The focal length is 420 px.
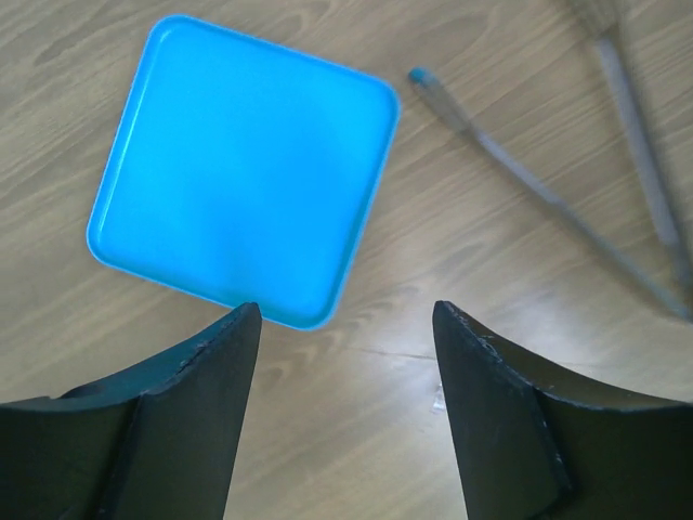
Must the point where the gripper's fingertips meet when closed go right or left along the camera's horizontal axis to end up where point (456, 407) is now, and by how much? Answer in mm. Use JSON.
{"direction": "right", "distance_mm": 32}

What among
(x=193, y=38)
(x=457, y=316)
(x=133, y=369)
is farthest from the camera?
(x=193, y=38)

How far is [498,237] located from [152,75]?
27.8cm

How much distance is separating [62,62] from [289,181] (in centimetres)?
18.7

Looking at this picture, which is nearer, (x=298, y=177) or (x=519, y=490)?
(x=519, y=490)

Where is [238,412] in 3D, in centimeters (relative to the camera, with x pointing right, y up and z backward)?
(-3.2, -4.3, -12.3)

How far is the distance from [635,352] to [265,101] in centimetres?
32.7

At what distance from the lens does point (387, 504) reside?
311 mm

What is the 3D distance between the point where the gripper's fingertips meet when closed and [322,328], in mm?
163

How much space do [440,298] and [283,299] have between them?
0.374 ft

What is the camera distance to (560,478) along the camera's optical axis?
0.063m

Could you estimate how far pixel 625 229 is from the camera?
0.308 m

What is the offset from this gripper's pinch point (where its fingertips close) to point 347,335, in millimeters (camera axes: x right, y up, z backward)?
(0, -35, -159)

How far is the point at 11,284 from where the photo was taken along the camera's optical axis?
0.307m

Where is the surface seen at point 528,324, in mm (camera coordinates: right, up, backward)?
(131, -45, -309)

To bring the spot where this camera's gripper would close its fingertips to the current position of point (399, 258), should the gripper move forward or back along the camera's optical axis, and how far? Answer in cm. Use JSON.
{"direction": "forward", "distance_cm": 15.9}

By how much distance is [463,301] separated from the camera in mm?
309

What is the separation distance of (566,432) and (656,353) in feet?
1.051

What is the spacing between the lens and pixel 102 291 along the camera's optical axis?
1.009ft

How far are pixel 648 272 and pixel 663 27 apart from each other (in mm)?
178

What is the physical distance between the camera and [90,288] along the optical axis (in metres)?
0.308

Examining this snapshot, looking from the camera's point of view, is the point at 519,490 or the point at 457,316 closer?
the point at 519,490

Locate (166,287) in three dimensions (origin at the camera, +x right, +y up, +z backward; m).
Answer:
(-0.134, -0.018, -0.308)

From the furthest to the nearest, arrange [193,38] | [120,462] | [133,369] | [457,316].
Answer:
[193,38] > [457,316] > [133,369] > [120,462]

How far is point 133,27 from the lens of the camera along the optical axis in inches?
11.99

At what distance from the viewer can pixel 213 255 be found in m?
0.306

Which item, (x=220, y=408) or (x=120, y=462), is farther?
(x=220, y=408)
